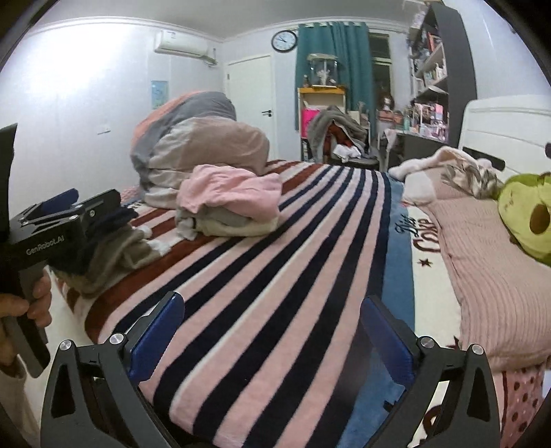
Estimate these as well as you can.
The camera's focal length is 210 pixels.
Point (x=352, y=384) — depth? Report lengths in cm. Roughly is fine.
20 centimeters

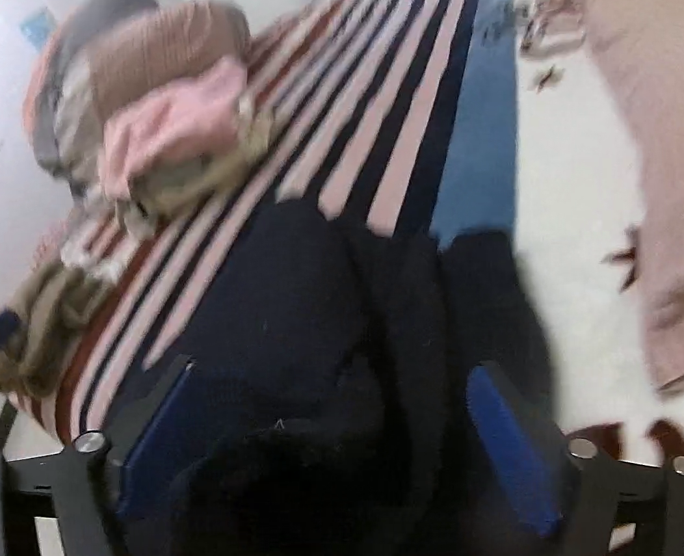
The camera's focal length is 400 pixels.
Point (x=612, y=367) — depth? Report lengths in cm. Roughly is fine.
17 centimeters

